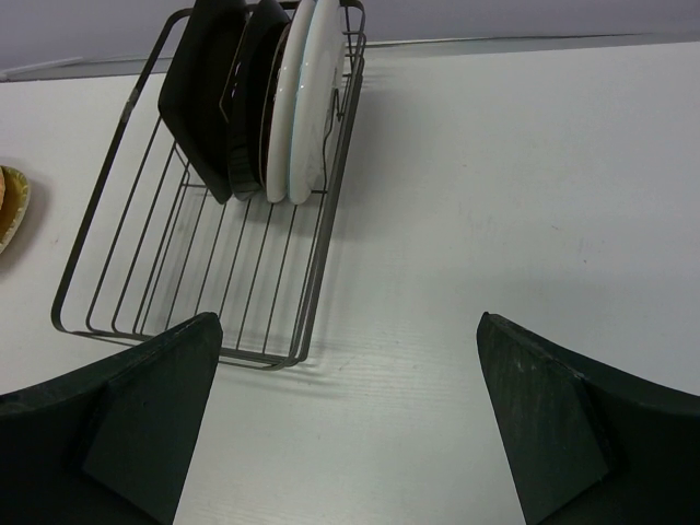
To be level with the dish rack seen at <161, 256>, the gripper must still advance 0.27 m.
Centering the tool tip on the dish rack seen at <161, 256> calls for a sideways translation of 0.23 m left.
